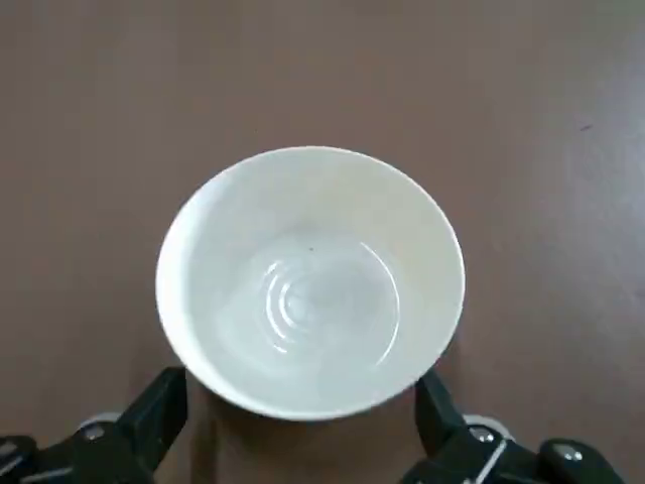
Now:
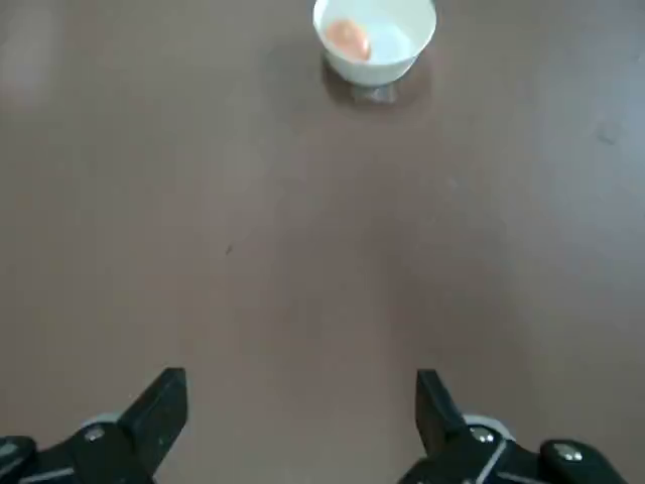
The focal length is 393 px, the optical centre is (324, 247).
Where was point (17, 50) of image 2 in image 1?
out of view
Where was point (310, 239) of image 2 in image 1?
out of view
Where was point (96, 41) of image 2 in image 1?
out of view
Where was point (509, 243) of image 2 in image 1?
out of view
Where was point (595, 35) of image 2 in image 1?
out of view
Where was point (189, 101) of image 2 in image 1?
out of view
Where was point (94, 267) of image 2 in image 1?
out of view
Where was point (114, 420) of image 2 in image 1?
on the gripper
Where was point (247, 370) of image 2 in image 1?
out of view
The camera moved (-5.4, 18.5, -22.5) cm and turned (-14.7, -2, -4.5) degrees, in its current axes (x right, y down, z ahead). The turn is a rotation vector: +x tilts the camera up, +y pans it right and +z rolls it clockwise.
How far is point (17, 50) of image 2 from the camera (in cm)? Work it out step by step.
Same point in image 1: out of view, so can't triangulate
Depth by eye ≈ 40.4 cm
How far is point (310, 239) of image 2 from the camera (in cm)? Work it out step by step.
Same point in image 1: out of view, so can't triangulate
Depth by eye ≈ 36.3 cm
